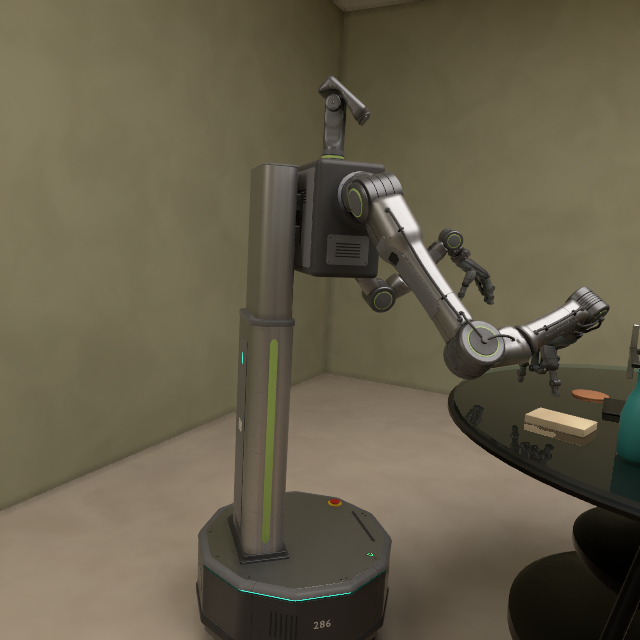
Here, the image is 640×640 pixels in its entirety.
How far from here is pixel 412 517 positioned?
7.844 ft

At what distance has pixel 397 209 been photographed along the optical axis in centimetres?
126.9

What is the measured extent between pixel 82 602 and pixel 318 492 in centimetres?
110.4

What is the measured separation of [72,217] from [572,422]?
6.833 ft

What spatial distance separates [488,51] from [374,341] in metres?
2.240

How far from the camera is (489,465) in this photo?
9.796 ft

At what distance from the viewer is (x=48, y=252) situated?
2.324 metres

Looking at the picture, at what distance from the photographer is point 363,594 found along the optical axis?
60.18 inches

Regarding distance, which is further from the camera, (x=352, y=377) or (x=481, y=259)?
(x=352, y=377)

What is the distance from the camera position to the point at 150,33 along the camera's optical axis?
2666 mm

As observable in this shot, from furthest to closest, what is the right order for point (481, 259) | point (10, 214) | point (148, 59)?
point (481, 259), point (148, 59), point (10, 214)

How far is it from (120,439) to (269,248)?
177.2cm

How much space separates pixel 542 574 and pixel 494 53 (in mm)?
3391

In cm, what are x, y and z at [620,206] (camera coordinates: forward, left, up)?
(362.2, -192.8, 72.8)

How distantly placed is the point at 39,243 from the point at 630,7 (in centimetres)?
364.9

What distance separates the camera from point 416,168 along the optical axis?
13.811 ft

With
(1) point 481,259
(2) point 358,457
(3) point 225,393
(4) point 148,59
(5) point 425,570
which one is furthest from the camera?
(1) point 481,259

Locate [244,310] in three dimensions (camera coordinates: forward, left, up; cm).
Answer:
(162.9, 21.8, 2.7)

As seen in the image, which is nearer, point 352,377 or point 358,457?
point 358,457

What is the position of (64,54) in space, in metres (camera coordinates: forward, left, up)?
(2.283, 1.033, 1.074)

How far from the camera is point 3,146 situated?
210.5 centimetres

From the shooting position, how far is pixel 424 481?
9.019ft
